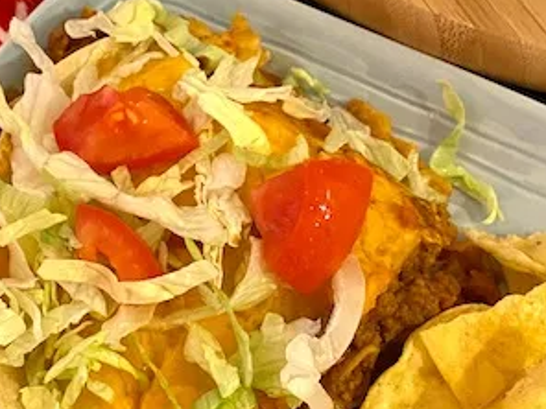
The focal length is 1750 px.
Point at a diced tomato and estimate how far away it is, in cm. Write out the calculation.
Position in the image: (312, 218)
Edges: (281, 279), (344, 159)
Apparent span = sqrt((344 - 281)**2 + (279 - 159)**2) = 136 px
Physical span ~ 2.4 cm
Distance from the camera = focal length * physical span / apparent span = 1750 * 2.4 / 136 = 30.9 cm
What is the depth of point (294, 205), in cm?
30.4
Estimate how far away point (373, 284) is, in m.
0.31
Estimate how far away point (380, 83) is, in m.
0.35
